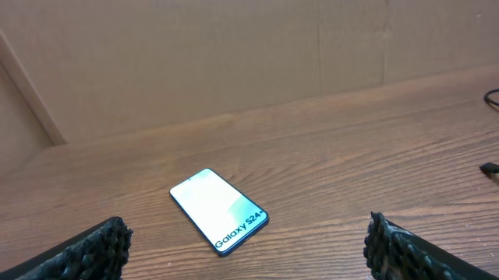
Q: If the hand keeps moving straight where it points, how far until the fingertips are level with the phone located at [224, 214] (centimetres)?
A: 18cm
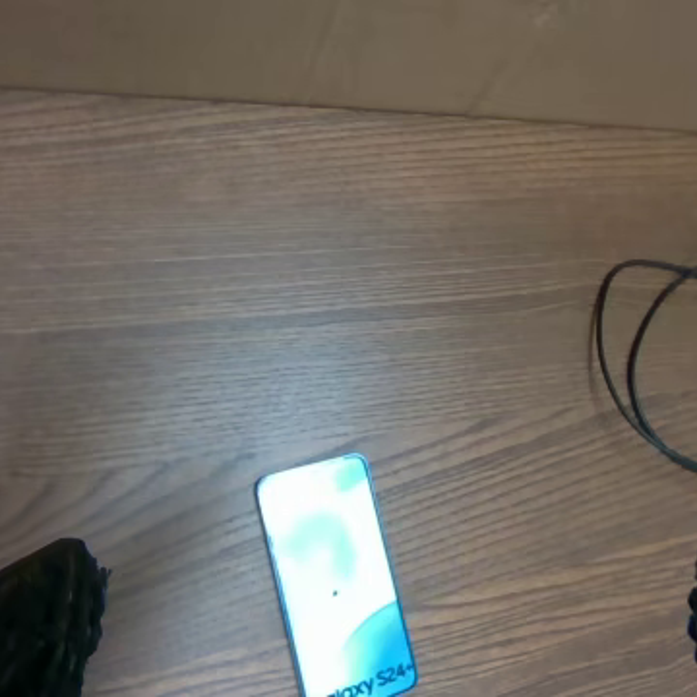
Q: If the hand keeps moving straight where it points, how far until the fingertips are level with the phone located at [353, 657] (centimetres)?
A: 20cm
